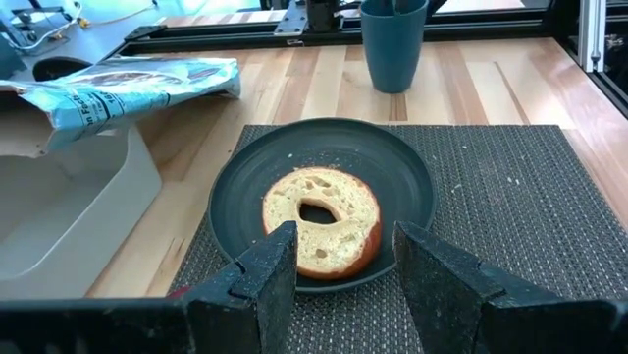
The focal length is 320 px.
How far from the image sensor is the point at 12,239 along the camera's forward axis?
307 mm

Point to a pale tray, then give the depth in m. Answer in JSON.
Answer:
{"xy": [70, 206], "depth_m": 0.333}

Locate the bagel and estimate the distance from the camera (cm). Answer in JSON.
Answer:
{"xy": [322, 218], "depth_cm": 27.9}

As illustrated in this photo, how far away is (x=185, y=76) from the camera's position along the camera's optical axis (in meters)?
0.375

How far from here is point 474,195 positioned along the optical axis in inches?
11.57

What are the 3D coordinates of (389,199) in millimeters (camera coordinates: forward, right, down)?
(291, 66, 17)

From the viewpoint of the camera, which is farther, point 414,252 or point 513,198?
point 513,198

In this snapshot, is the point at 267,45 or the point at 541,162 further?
the point at 267,45

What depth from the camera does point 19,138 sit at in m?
0.213

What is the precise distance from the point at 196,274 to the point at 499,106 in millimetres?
384

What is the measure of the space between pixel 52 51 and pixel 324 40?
11.991 ft

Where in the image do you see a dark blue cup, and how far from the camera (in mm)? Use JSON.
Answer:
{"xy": [393, 43], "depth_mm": 369}

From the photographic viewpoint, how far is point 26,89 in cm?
18.7

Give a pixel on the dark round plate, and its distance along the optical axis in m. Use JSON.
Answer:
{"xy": [412, 182], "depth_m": 0.292}

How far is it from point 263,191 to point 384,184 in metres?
0.117

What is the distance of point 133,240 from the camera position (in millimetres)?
297

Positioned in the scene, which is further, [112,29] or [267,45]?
[112,29]

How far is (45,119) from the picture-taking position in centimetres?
20.7

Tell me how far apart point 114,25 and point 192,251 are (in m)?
4.050

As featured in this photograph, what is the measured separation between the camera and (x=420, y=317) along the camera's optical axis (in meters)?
0.085

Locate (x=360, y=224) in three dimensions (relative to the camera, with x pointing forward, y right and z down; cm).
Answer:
(25.0, 3.4, 3.5)
